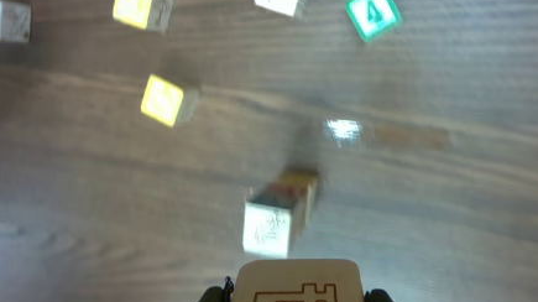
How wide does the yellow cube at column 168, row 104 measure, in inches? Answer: I'd estimate 1.5 in.
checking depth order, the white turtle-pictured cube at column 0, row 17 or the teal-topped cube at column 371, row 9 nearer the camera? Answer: Closer: the teal-topped cube
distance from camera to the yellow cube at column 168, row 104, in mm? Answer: I'd estimate 310 mm.
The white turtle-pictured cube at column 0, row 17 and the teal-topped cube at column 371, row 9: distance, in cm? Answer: Roughly 29.8 cm in a straight line.
